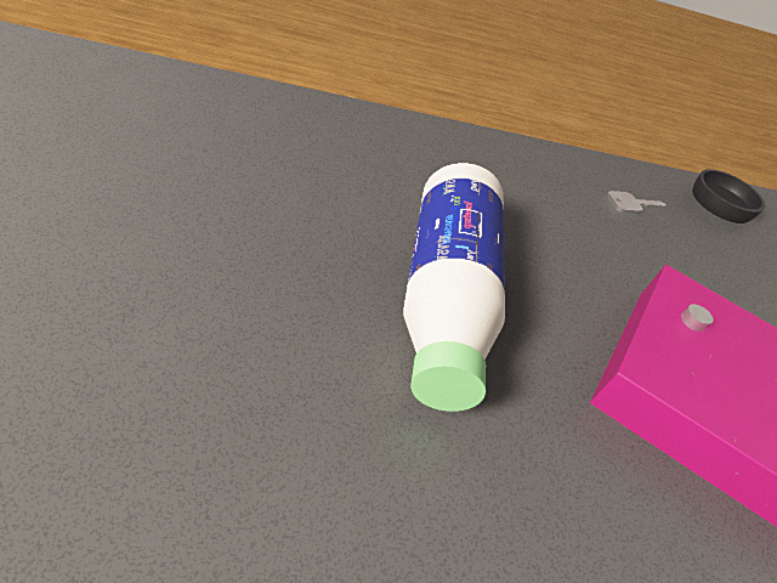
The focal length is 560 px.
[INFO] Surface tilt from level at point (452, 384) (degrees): 90
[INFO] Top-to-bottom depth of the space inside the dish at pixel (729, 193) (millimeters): 11
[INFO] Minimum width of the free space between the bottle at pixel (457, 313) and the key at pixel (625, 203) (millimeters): 126
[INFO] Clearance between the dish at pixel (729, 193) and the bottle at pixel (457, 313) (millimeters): 212
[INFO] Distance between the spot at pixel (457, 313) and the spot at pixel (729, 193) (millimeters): 348
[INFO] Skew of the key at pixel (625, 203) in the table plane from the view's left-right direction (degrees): 12
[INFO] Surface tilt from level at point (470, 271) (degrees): 1
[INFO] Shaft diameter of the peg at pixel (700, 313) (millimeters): 13
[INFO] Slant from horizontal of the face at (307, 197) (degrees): 0
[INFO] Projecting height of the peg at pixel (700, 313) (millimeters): 7
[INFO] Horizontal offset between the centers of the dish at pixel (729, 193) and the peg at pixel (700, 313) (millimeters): 208
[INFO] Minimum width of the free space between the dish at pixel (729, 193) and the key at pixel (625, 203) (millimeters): 40
